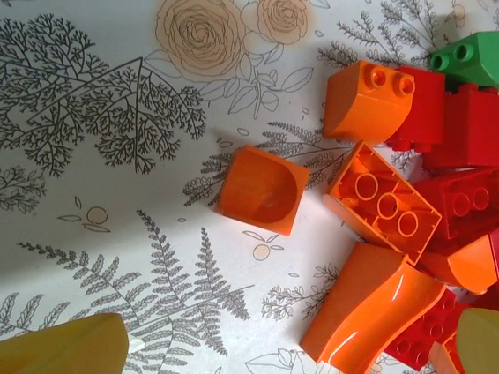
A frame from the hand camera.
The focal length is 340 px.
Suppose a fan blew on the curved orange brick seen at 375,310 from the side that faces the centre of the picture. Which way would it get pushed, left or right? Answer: right
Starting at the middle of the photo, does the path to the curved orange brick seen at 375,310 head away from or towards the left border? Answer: away from
